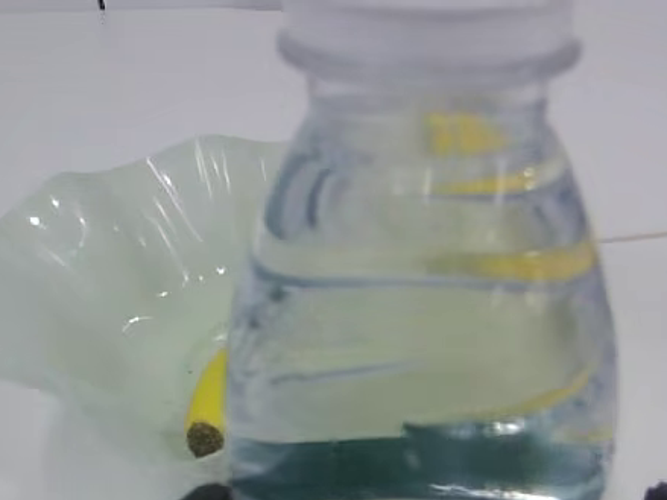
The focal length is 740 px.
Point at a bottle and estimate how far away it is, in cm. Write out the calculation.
Location: (421, 365)
Opposite edges: (230, 335), (613, 335)
Apparent size = 613 - 230 = 383 px
Real size ~ 16.2 cm
Depth = focal length * real size / apparent size = 740 * 16.2 / 383 = 31.3 cm
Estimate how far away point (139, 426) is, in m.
0.253
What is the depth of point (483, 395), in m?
0.285
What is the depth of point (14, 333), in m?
0.237
